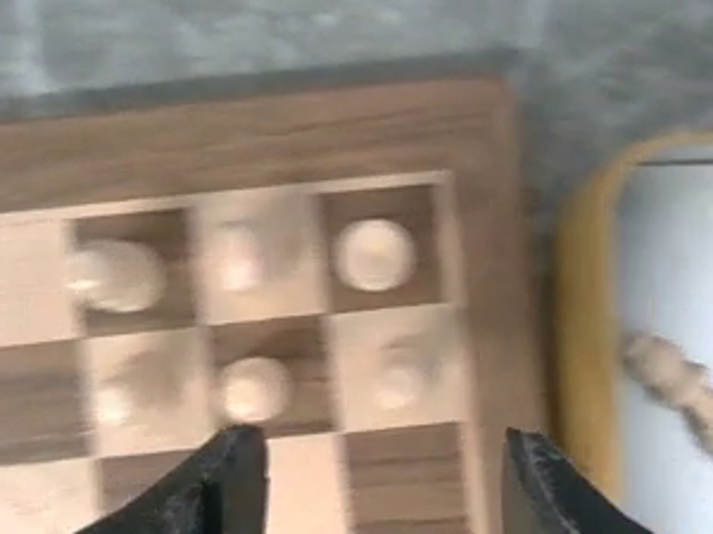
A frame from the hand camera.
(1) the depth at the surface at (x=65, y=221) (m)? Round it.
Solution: approximately 0.26 m
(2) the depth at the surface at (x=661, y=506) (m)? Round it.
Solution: approximately 0.28 m
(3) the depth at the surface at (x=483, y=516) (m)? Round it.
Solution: approximately 0.26 m
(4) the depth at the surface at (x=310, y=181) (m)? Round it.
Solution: approximately 0.26 m
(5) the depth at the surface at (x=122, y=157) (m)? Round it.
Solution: approximately 0.26 m
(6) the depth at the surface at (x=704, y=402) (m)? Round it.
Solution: approximately 0.26 m
